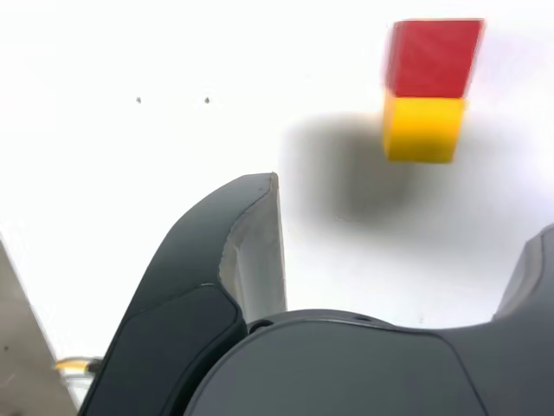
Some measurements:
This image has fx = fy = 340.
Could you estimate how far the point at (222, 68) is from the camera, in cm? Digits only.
24.8
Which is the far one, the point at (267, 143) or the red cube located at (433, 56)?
point at (267, 143)
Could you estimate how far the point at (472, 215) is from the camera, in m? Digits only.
0.266
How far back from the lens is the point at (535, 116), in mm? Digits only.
226
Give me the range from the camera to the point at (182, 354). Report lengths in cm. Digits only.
6.2
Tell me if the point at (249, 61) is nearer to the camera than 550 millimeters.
Yes
